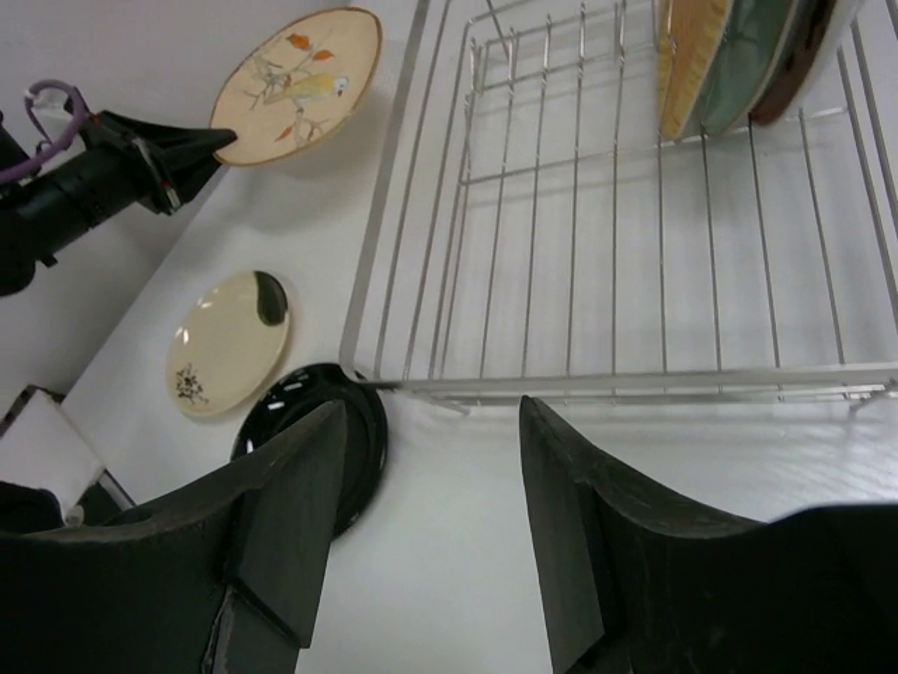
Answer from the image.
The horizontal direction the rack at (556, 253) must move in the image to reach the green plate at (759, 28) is right.
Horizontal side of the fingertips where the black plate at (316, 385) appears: left
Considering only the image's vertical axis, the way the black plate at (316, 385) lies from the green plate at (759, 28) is down.
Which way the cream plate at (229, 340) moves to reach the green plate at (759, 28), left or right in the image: right.
